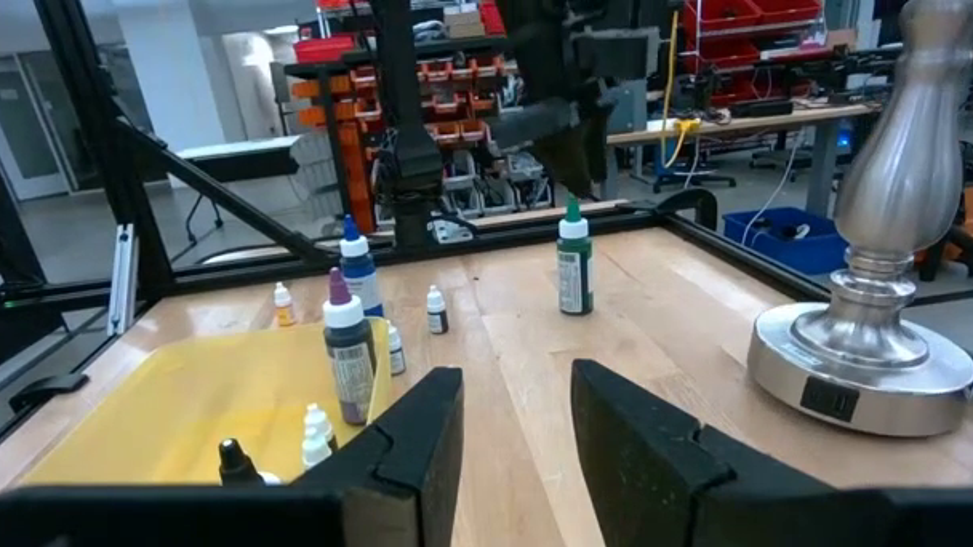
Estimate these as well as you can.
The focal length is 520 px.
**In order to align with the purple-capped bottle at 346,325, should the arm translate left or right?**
left

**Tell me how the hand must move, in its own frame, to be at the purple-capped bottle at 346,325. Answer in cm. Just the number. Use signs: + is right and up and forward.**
-9.4, -8.9, 22.3

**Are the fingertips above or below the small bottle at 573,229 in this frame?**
Below

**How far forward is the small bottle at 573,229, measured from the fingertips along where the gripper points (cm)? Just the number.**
39.5

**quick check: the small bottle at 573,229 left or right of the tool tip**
right

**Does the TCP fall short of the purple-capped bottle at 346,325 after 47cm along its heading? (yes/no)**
No

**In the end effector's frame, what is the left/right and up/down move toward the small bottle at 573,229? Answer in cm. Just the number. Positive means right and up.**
9.1, -6.5

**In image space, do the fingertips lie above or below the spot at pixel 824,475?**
Above

